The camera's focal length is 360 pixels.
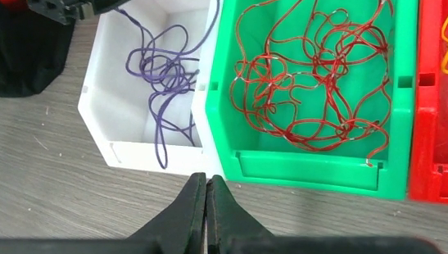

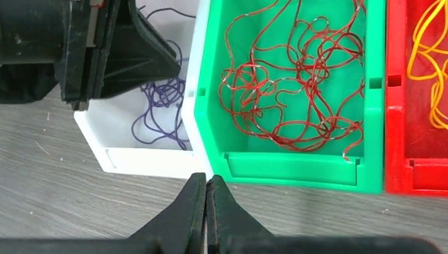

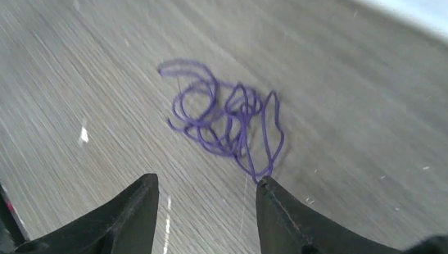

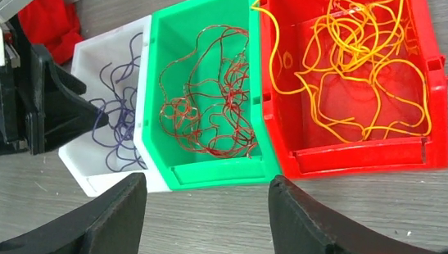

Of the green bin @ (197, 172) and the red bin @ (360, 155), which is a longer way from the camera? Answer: green bin
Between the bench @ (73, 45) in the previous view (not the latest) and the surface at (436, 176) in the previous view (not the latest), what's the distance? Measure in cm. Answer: 28.7
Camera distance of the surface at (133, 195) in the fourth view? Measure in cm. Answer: 12.2
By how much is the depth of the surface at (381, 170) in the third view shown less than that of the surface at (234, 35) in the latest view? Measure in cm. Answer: 19.2
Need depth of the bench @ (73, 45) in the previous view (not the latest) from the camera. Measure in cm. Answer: 30.7
